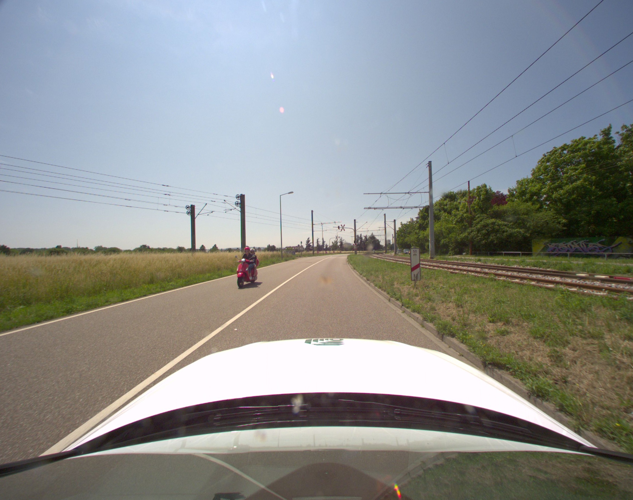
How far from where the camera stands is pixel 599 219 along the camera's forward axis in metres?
26.5

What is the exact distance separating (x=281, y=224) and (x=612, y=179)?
37155 millimetres

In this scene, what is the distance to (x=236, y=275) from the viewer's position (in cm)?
1414

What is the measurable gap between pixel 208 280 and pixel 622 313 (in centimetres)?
1316

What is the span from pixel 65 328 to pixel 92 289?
4.19 meters

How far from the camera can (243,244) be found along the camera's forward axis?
2534 centimetres

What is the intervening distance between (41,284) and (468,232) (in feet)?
122

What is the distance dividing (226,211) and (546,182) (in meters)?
42.0

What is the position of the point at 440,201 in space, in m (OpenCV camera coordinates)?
(24.48, -9.43, 48.41)

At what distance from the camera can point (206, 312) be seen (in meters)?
5.72

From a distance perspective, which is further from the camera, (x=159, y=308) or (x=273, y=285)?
(x=273, y=285)

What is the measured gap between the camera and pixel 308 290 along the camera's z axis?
8.73 metres

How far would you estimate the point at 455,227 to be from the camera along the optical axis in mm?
35009

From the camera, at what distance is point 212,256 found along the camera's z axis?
1817 cm

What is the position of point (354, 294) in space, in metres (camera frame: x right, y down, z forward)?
(1.12, 1.50, 7.92)

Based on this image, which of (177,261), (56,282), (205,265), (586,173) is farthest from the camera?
(586,173)

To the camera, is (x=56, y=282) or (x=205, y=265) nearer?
(x=56, y=282)

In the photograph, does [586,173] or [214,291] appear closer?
[214,291]

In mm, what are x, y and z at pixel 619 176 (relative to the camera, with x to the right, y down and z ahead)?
(31986, -7586, 25329)

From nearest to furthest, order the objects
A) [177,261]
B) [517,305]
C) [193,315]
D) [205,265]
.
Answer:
[517,305], [193,315], [177,261], [205,265]

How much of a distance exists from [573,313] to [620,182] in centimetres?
3664

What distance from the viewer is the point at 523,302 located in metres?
4.11

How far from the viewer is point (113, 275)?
879cm
